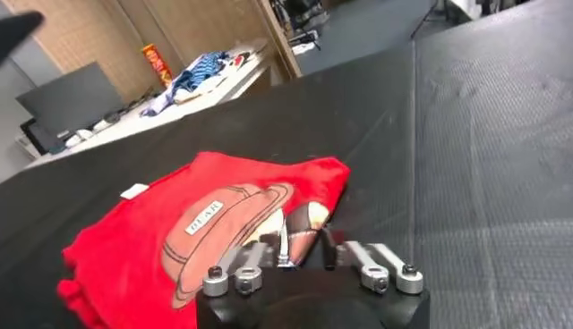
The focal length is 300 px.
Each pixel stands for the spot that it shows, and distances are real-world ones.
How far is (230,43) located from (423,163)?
4.619 feet

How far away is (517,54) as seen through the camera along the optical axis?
0.333 m

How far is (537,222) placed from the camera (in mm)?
182

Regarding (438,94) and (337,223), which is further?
(438,94)

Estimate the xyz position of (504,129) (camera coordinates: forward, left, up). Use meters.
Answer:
(0.254, -0.188, 0.036)

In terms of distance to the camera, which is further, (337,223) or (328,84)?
(328,84)

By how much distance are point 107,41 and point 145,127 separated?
0.924m

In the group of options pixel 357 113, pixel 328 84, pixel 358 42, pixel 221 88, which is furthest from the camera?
pixel 358 42

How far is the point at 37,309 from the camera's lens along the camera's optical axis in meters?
0.344

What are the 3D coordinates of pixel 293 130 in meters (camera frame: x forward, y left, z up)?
(0.432, -0.006, 0.057)

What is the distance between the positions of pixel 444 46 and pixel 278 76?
2.900 ft

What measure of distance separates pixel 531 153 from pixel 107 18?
6.065 ft

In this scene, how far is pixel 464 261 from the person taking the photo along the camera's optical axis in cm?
18.3

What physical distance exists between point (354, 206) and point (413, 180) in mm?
55

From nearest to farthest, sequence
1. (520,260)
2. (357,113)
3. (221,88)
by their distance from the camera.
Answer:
(520,260)
(357,113)
(221,88)

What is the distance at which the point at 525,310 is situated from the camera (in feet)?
0.494

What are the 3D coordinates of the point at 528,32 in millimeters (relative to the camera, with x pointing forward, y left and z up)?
(358, -294, 168)

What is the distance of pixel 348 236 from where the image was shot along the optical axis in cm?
23.8

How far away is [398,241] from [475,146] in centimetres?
11.7

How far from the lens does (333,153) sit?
1.124 feet

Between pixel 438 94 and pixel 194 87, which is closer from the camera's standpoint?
pixel 438 94

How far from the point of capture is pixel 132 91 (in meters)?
1.606

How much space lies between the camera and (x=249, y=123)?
53.1 centimetres
